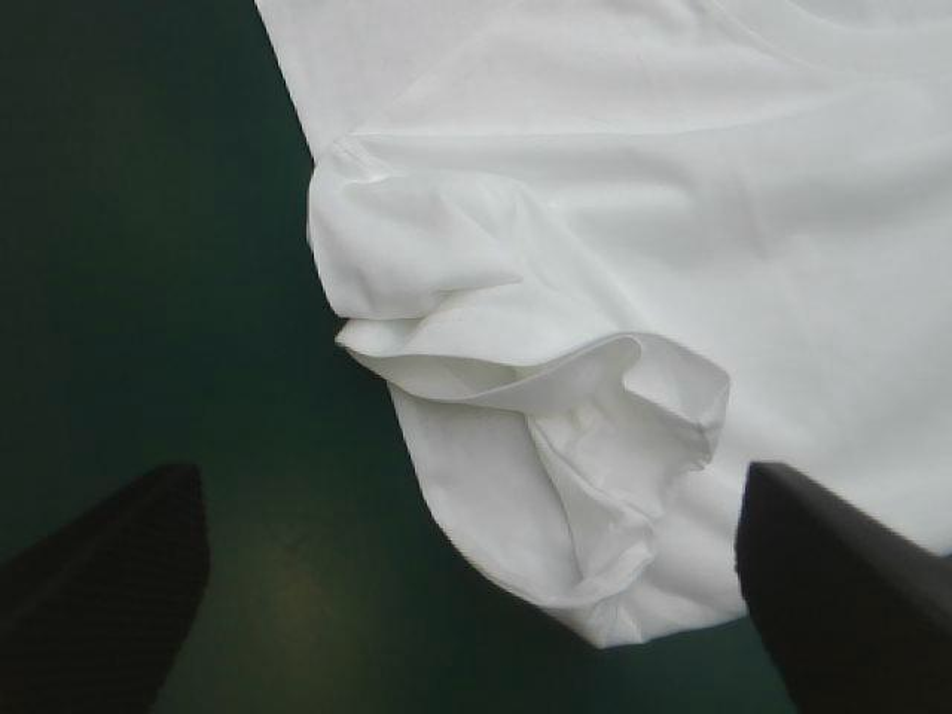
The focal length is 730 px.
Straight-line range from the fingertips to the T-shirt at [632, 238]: 20.4 cm.
